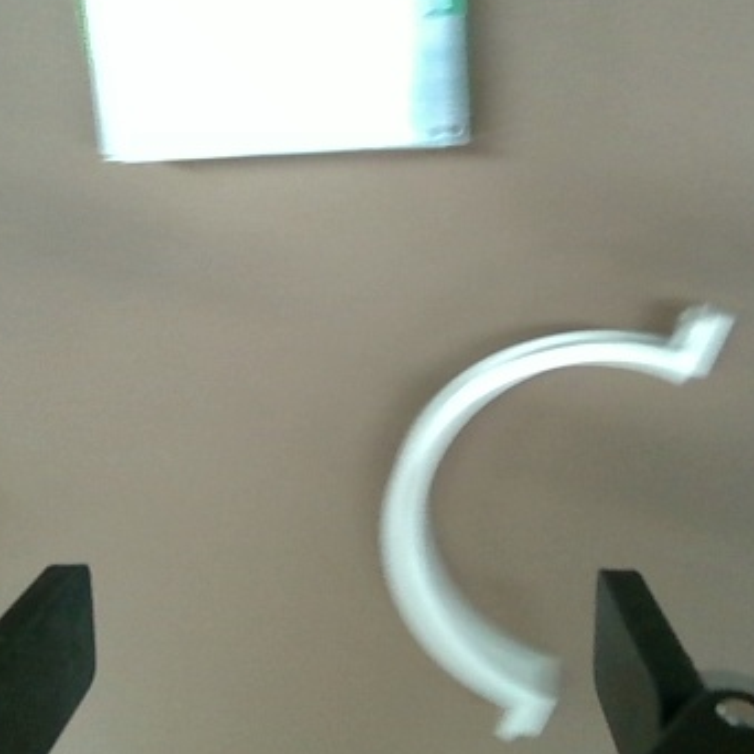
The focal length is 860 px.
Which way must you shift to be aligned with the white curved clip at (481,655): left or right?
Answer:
right
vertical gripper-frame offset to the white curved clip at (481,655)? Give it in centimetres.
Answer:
11.1cm down
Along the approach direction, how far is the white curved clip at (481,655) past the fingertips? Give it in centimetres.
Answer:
19.2cm
